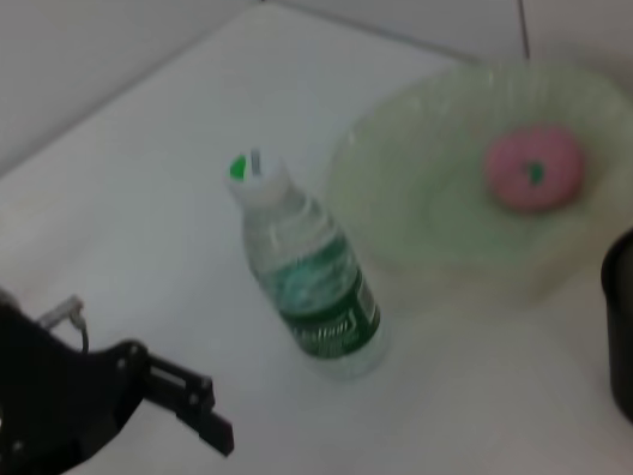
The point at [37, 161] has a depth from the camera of 800 mm.
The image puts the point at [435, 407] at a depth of 444 mm.
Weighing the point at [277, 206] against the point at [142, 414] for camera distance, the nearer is the point at [277, 206].
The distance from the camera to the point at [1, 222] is 738 mm.
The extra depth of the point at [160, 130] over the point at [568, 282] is 290 mm.
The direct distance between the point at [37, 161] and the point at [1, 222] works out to 93 mm.
